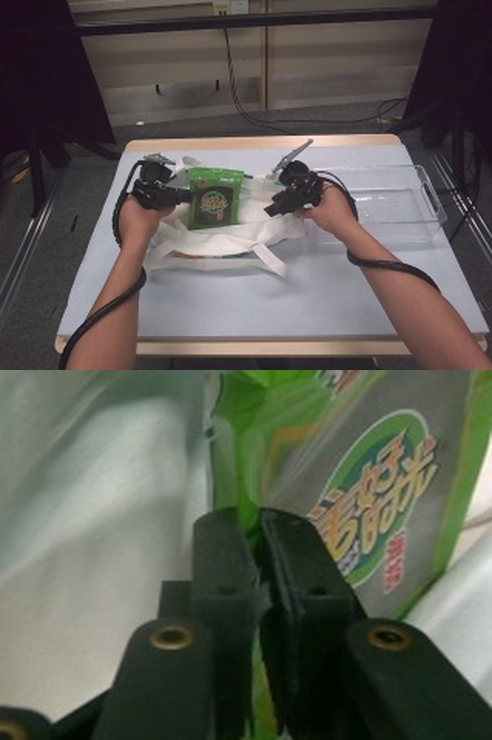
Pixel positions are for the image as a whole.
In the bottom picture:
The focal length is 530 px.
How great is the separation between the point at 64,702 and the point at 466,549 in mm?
149

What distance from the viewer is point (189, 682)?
64mm

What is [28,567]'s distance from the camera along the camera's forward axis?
0.12 meters

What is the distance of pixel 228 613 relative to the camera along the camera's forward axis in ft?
0.26

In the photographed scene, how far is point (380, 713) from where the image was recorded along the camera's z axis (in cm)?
6.4

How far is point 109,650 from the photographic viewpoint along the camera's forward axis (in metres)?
0.13

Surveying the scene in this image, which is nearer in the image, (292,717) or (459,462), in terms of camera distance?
(292,717)

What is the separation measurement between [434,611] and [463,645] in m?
0.01

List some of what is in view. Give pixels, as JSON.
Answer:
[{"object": "green film", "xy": [378, 383]}]

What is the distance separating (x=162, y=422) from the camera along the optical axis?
148mm

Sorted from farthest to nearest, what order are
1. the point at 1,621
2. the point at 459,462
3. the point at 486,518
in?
1. the point at 486,518
2. the point at 459,462
3. the point at 1,621

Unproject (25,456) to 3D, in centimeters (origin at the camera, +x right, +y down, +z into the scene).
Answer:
(-4.6, -2.0, 10.6)

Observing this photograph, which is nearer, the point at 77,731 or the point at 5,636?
the point at 77,731

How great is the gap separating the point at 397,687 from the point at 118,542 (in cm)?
8.5

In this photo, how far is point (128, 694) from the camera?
6.2 centimetres

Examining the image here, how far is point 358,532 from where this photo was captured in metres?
0.14

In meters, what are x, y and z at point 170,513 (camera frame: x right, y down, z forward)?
(-0.021, -0.012, 0.146)

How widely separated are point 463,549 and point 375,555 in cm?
6.4
